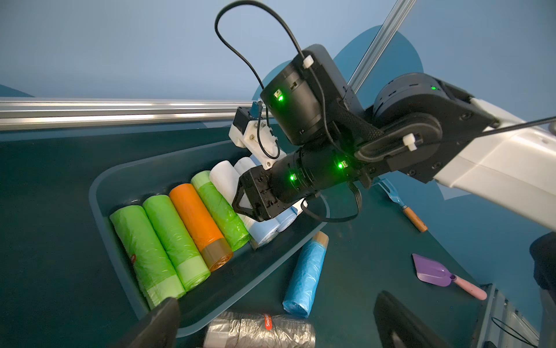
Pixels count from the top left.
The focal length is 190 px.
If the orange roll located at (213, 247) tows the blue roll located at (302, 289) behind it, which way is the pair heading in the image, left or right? left
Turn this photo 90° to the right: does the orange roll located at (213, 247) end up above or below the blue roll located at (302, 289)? above
